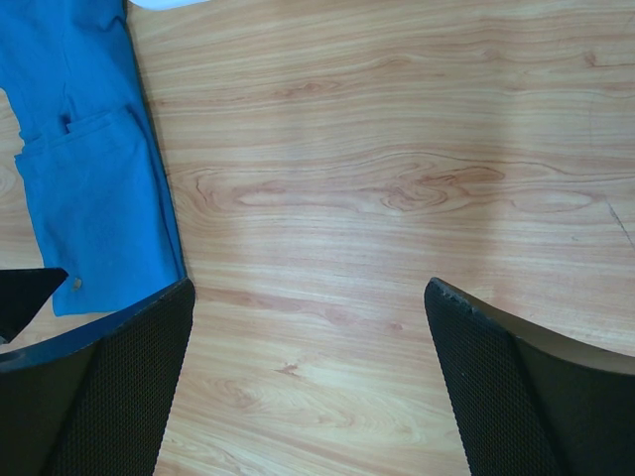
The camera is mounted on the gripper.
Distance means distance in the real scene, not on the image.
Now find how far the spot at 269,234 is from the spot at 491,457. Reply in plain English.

My estimate is 0.250 meters.

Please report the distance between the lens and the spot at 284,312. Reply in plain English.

Depth: 0.335 meters.

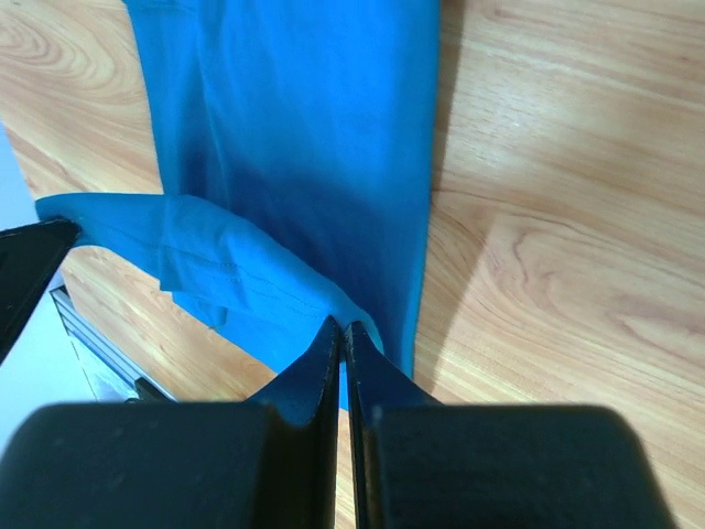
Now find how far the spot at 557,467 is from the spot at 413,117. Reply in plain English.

My estimate is 0.145 meters.

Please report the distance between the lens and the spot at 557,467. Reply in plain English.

Depth: 0.029 meters.

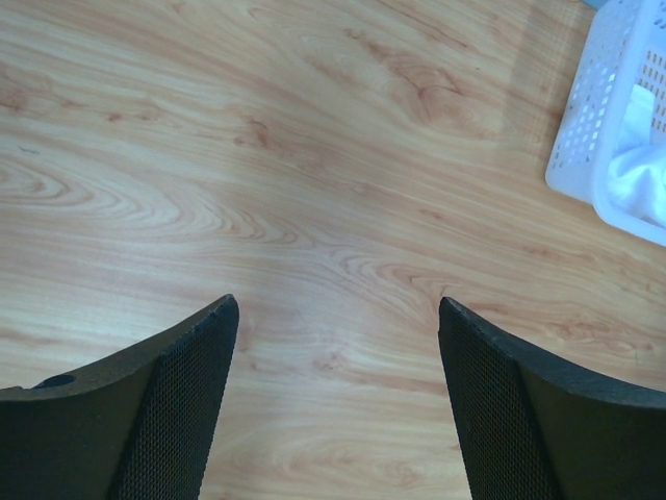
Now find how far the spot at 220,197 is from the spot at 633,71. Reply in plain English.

My estimate is 0.354 meters.

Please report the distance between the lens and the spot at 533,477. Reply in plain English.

Depth: 0.076 meters.

